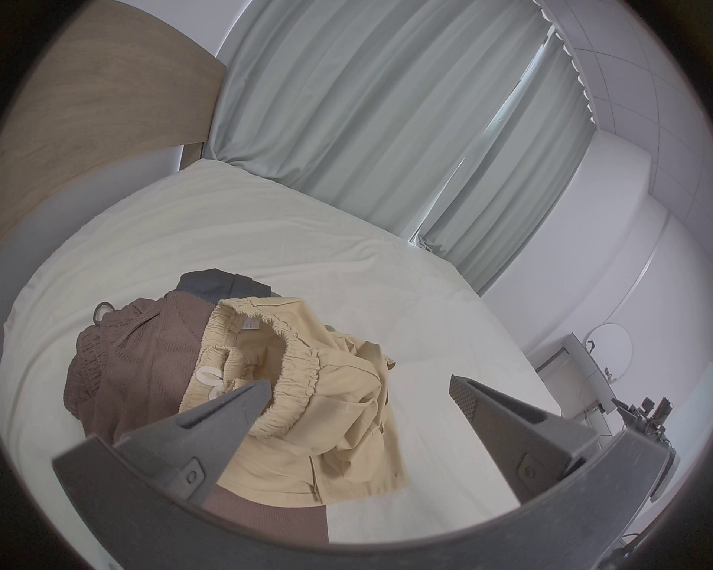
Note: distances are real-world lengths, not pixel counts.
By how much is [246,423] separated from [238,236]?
468mm

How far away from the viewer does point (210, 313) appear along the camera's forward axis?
0.671 ft

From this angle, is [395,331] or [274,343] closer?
[274,343]

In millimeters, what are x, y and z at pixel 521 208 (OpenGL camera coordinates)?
(1541, 715, -1370)

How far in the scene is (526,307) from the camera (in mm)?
1614

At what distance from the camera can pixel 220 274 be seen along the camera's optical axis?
0.263 m

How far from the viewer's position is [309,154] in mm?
870

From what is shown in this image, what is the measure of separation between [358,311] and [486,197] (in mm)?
1477

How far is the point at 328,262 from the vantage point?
54.9cm

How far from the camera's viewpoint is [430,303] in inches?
28.16

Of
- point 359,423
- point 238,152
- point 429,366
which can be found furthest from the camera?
point 238,152

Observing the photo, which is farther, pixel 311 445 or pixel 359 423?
pixel 359 423

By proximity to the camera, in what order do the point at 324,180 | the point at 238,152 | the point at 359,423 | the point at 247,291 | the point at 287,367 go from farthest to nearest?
1. the point at 324,180
2. the point at 238,152
3. the point at 247,291
4. the point at 359,423
5. the point at 287,367

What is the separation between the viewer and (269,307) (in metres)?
0.222

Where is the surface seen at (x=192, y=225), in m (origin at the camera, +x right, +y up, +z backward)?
(-0.384, 0.140, -0.356)

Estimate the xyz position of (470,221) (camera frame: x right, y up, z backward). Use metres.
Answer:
(0.933, 0.521, -1.387)

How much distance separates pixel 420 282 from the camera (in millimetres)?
834

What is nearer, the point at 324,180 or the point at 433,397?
the point at 433,397

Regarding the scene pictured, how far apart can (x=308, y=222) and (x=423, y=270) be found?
0.646 metres

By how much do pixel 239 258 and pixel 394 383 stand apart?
0.408 meters

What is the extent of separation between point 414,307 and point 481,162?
48.98 inches

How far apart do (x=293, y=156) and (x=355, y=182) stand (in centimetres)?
38.3

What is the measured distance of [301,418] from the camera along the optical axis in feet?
0.392
